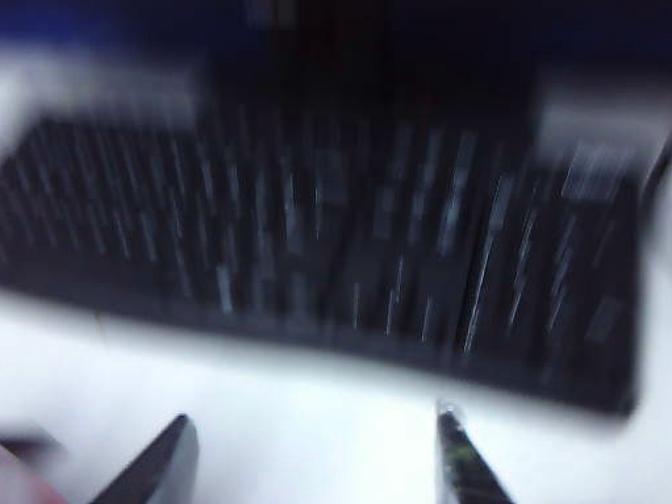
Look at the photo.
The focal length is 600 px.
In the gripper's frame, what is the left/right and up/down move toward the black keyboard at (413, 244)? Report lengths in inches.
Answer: 1.1 to the right, then 4.4 down
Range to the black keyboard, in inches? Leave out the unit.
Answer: 12.6
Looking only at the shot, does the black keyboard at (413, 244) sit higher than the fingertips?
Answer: yes
